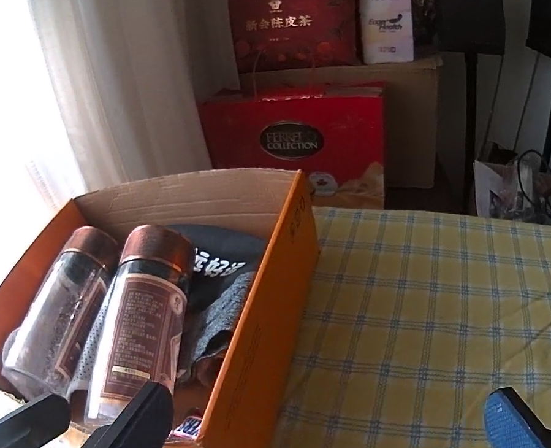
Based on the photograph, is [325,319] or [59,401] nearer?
[59,401]

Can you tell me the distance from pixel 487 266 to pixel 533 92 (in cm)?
75.8

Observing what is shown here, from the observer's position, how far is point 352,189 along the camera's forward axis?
680 mm

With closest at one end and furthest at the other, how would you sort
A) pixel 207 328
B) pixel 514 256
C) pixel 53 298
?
pixel 207 328
pixel 53 298
pixel 514 256

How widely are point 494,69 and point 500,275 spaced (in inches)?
29.45

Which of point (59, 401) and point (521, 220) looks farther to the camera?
point (521, 220)

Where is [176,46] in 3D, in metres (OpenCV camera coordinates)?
(-0.146, -0.255, 0.488)

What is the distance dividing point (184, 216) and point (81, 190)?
0.486 feet

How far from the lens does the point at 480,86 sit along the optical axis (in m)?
0.84

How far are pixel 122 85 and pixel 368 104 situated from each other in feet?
1.22

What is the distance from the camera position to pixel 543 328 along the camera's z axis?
0.25 meters

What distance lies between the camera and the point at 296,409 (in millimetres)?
247

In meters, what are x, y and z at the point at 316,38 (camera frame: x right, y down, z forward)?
(0.061, -0.330, 0.609)

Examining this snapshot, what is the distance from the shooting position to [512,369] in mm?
230

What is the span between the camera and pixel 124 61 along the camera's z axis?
1.543ft

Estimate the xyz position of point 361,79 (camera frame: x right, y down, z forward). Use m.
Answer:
(0.144, -0.262, 0.630)

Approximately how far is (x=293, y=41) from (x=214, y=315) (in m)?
0.54

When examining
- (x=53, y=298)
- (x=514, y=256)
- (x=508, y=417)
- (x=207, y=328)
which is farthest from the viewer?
(x=514, y=256)

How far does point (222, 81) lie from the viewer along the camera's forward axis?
2.316 feet

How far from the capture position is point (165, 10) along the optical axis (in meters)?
0.45

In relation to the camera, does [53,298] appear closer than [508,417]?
No

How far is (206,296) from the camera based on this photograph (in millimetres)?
298

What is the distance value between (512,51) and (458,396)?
0.89 metres
